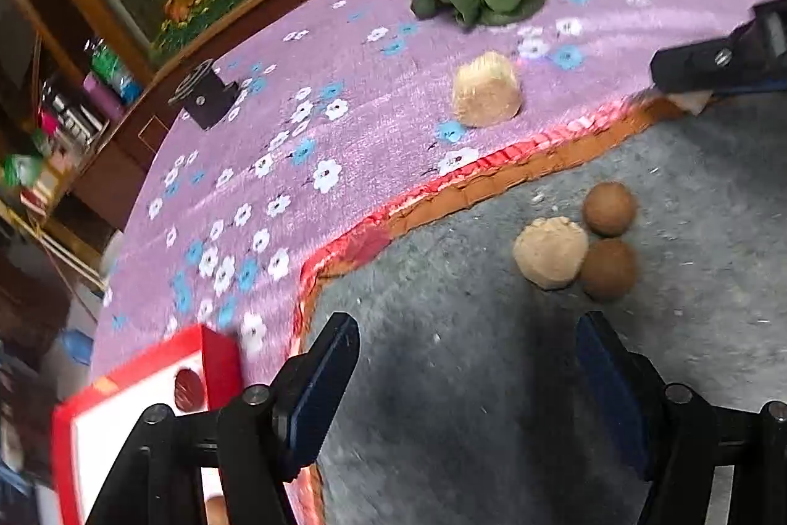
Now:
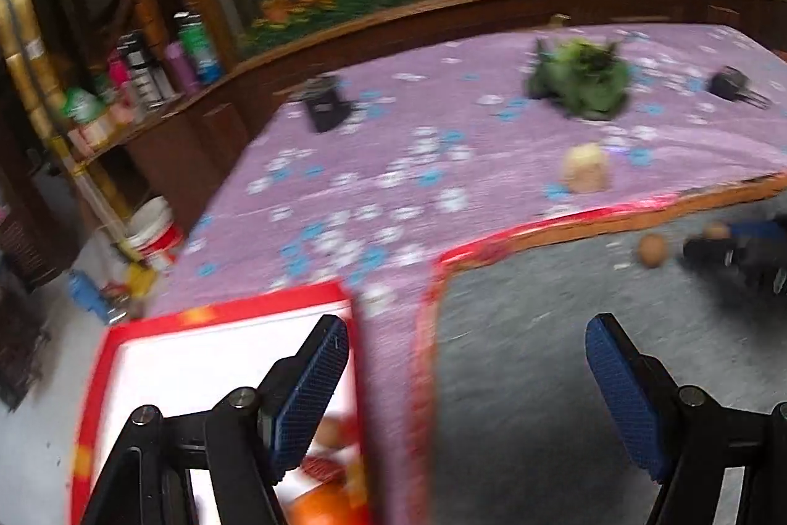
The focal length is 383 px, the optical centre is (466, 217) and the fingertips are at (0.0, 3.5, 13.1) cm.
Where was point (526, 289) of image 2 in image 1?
[416, 295]
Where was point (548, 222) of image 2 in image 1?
[436, 182]
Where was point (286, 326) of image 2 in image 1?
[167, 384]
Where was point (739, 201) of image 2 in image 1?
[718, 98]
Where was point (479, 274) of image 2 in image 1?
[351, 282]
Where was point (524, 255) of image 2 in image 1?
[408, 241]
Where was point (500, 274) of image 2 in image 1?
[379, 277]
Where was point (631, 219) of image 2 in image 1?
[558, 153]
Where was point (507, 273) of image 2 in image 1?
[388, 273]
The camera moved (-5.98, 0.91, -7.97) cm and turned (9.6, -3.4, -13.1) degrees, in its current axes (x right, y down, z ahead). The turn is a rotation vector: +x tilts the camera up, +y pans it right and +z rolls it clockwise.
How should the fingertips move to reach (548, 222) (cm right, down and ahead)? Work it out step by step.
In image 1: (436, 182)
Lens distortion: small
Without the rotation = (436, 182) rotated by (-9.6, 3.4, 13.1) degrees = (460, 243)
Shift in x = 460 - 548 = -88 px
Pixels from centre = 460 - 466 = -6 px
Depth = (focal length * move right - pixels from centre * move ahead) / shift = (383 * (-5.98) - (-6) * (-7.97)) / (-88) = (-2290.34 - 47.82) / (-88) = -2338.16 / (-88) = 26.6 cm
Right of the camera = (x - centre x) * depth / focal length = (548 - 466) * 26.6 / 383 = 5.7 cm
Down from the camera = (y - centre y) * depth / focal length = (222 - 217) * 26.6 / 383 = 0.3 cm
Offset = (right, down, depth) - fingertips = (5.7, 0.3, 26.6) - (0.0, 3.5, 13.1) = (5.7, -3.2, 13.5) cm
Between the fingers? no
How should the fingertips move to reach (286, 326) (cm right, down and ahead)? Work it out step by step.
In image 1: (167, 384)
Lens distortion: too large to triangulate
Depth ≈ 24.3 cm
Right of the camera ≈ -12.8 cm
Down from the camera ≈ 7.7 cm
Offset = (right, down, depth) - fingertips = (-12.8, 7.7, 24.3) - (0.0, 3.5, 13.1) = (-12.8, 4.2, 11.2) cm
Between the fingers? no
